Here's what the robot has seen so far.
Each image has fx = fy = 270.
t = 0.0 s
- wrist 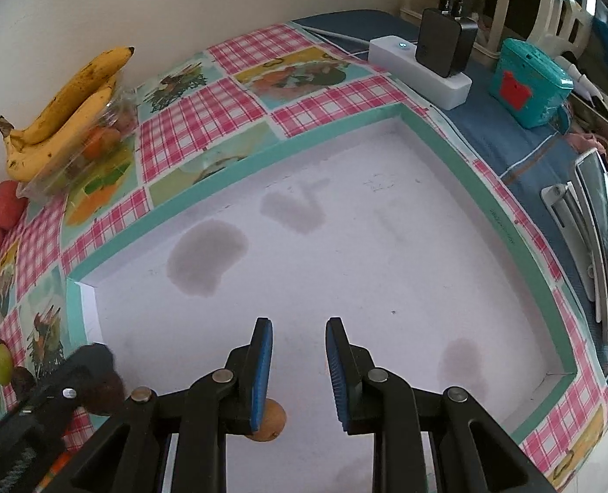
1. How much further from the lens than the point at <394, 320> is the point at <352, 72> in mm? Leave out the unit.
83
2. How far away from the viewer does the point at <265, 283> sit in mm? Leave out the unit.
159
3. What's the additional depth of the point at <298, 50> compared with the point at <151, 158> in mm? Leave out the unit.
61
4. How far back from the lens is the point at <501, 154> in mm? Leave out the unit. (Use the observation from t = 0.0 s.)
182
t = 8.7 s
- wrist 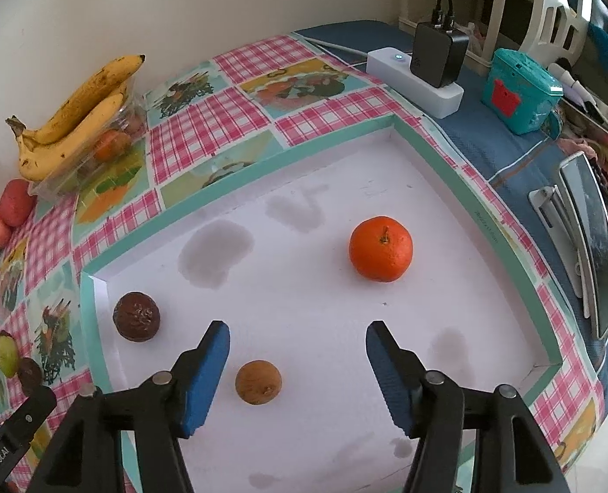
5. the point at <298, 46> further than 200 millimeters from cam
Yep.
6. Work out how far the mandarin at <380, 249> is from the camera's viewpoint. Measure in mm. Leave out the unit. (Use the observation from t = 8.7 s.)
144
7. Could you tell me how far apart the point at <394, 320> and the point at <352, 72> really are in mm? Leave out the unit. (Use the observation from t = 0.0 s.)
234
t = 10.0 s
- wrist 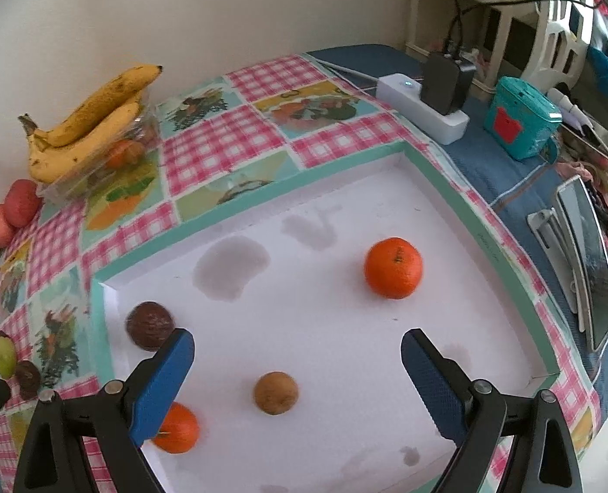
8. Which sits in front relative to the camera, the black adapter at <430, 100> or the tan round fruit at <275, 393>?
tan round fruit
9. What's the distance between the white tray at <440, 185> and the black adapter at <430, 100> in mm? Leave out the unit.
122
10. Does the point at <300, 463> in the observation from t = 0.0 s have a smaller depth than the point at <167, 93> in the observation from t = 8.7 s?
Yep.
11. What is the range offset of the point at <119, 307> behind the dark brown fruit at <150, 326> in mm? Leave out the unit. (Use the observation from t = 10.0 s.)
35
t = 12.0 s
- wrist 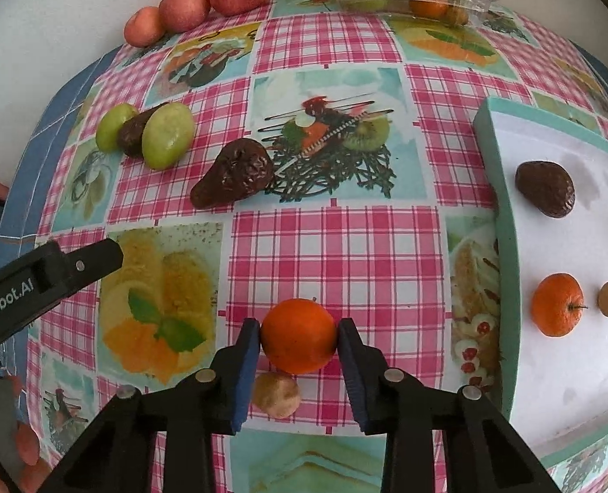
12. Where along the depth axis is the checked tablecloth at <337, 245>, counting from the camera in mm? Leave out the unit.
146
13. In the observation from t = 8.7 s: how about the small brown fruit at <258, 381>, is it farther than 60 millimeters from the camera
Yep.
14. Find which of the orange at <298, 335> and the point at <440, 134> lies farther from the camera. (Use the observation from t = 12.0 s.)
point at <440, 134>
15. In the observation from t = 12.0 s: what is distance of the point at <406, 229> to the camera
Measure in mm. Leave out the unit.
142
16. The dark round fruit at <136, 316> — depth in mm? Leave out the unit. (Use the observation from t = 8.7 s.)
145
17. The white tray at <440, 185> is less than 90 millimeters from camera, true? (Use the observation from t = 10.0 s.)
Nope.
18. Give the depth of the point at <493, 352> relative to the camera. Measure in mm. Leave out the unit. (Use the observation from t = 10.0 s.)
147
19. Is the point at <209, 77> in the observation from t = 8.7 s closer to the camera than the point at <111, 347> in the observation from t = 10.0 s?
Nope.
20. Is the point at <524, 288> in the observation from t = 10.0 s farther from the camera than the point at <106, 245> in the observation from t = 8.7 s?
Nope.
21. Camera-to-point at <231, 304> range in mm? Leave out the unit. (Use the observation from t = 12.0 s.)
147
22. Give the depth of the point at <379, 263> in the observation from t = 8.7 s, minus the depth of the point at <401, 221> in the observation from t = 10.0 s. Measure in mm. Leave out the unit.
-57
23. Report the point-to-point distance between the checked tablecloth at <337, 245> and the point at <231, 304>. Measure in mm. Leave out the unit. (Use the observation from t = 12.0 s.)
69
